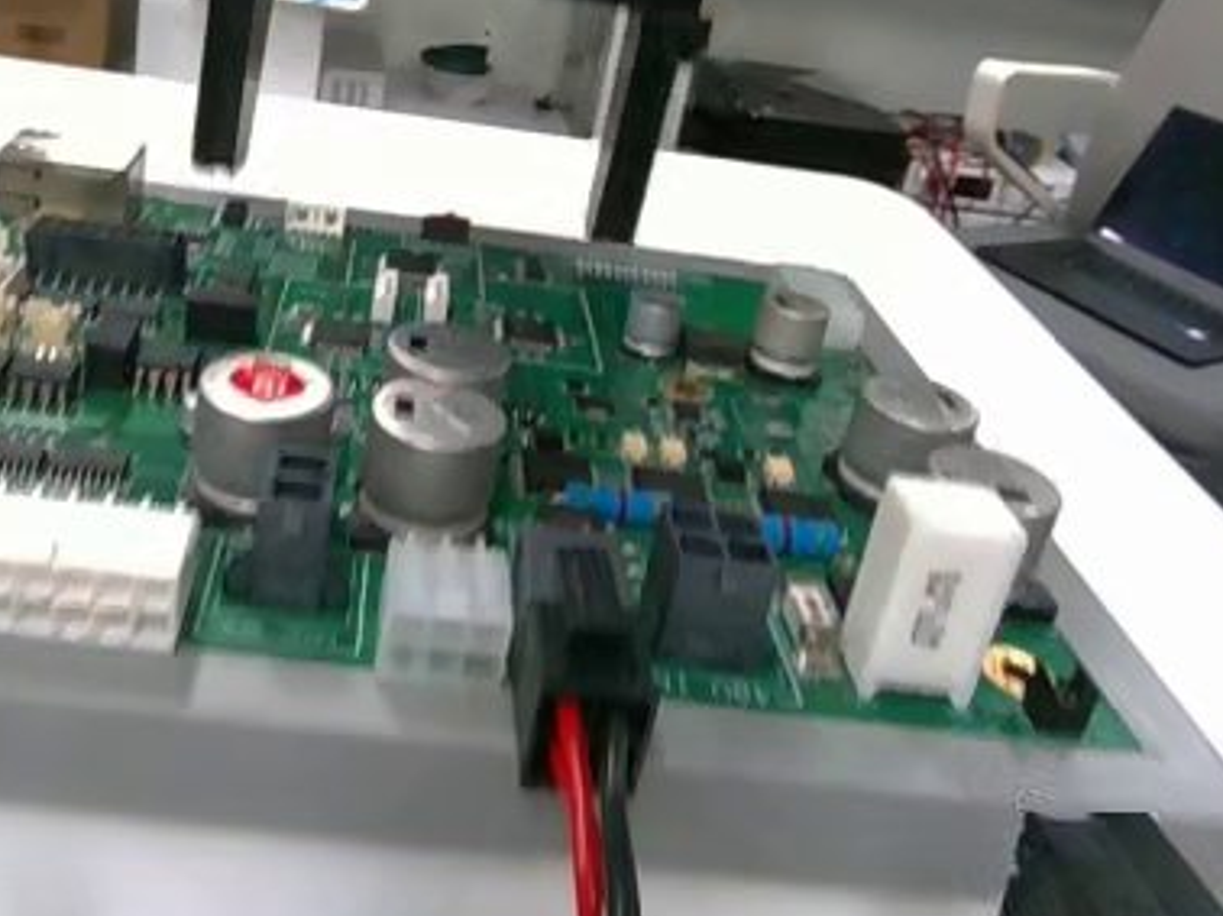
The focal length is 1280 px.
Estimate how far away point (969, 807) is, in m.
0.134
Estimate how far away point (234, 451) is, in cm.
16.4
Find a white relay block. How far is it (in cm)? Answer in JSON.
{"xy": [930, 593], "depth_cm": 13.9}
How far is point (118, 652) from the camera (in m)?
0.137
